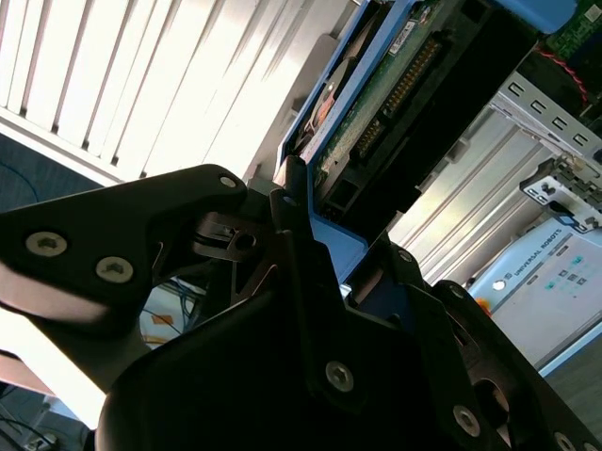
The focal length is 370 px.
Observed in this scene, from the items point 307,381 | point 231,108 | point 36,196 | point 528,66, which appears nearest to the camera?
point 307,381

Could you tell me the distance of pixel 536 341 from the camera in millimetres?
577

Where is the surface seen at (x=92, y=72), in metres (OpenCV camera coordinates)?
(-0.244, -0.179, 0.431)

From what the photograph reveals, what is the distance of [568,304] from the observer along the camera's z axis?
53.5 centimetres

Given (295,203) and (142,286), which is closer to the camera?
(142,286)

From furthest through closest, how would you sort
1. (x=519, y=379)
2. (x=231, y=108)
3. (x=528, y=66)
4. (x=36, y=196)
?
1. (x=36, y=196)
2. (x=231, y=108)
3. (x=528, y=66)
4. (x=519, y=379)

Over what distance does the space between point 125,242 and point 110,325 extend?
0.056 feet

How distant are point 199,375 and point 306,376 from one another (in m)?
0.02

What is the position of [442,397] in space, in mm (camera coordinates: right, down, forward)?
(28, 34, 73)

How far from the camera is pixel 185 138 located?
0.47m

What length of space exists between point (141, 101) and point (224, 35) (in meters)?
0.13

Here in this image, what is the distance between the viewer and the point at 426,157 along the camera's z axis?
0.401 feet

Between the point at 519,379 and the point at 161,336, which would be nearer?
the point at 519,379

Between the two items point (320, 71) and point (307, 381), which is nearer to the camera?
point (307, 381)

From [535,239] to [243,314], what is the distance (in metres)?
0.50

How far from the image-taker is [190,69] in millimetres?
423

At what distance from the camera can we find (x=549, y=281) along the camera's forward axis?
0.51m

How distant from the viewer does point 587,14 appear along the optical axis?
362 mm

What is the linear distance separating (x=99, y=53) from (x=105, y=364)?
461 millimetres

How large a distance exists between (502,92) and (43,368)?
29.0 cm

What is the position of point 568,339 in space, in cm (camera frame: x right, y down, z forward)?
(41.6, 17.7, 57.6)

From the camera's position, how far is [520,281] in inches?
19.79

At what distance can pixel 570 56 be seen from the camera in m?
0.38
